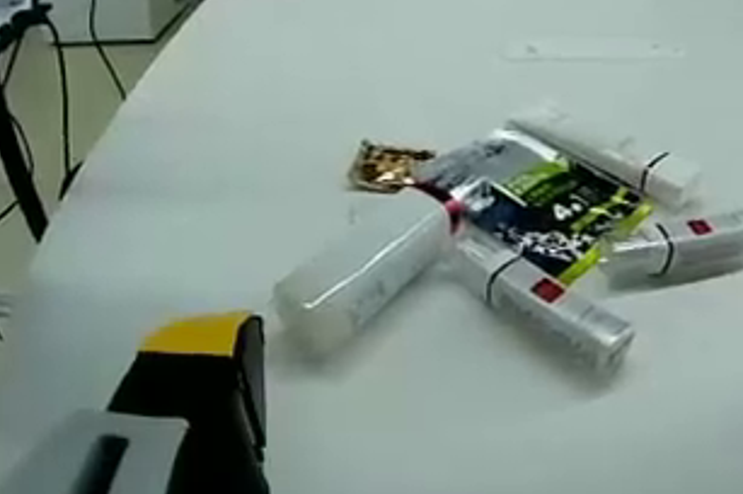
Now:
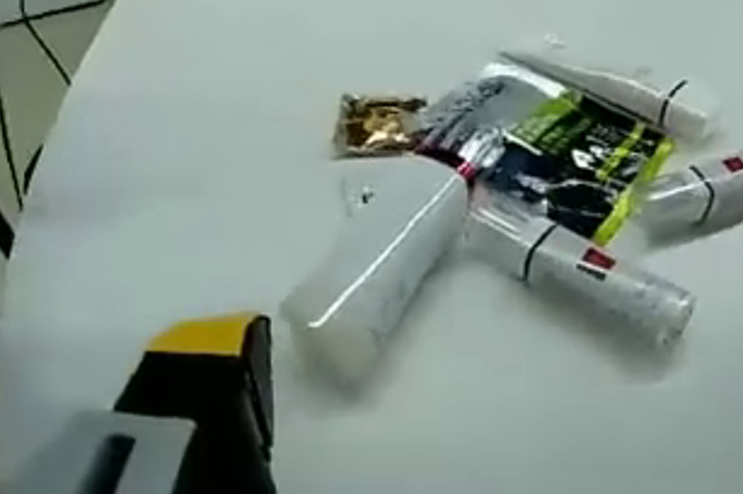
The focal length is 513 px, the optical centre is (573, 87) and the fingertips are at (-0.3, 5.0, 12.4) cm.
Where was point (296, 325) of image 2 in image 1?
[285, 299]
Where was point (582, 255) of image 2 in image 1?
[535, 283]
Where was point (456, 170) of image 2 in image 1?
[442, 205]
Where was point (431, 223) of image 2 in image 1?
[415, 243]
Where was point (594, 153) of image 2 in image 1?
[573, 209]
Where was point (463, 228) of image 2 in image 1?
[444, 255]
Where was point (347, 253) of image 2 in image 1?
[335, 254]
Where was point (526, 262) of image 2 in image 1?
[488, 285]
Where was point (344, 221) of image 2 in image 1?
[339, 231]
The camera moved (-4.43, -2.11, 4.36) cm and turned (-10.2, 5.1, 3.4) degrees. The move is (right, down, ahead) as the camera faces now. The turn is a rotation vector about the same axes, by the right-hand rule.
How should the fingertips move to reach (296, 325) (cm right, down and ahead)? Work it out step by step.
In image 1: (285, 299)
Lens distortion: significant, but it mostly cancels in the depth
Without the rotation = (285, 299) rotated by (10.2, -5.1, -3.4) degrees = (252, 224)
Disparity in y = 224 - 325 = -101 px
Pixels from centre = 224 - 87 = 137 px
Depth = (focal length * move down - pixels from centre * move ahead) / disparity = (513 * (-2.11) - 137 * 4.36) / (-101) = (-1082.43 - 597.32) / (-101) = -1679.75 / (-101) = 16.6 cm
Right of the camera: about -11.0 cm
Down from the camera: about 9.5 cm
Offset = (right, down, depth) - fingertips = (-11.0, 9.5, 16.6) - (-0.3, 5.0, 12.4) = (-10.7, 4.5, 4.2) cm
Between the fingers? no
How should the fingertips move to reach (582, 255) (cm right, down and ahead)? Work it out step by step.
In image 1: (535, 283)
Lens distortion: small
Without the rotation = (535, 283) rotated by (10.2, -5.1, -3.4) degrees = (500, 188)
Disparity in x = 500 - 582 = -82 px
Pixels from centre = 500 - 573 = -73 px
Depth = (focal length * move right - pixels from centre * move ahead) / disparity = (513 * (-4.43) - (-73) * 4.36) / (-82) = (-2272.59 - (-318.28)) / (-82) = -1954.31 / (-82) = 23.8 cm
Right of the camera: about 0.4 cm
Down from the camera: about 8.1 cm
Offset = (right, down, depth) - fingertips = (0.4, 8.1, 23.8) - (-0.3, 5.0, 12.4) = (0.7, 3.1, 11.4) cm
Between the fingers? no
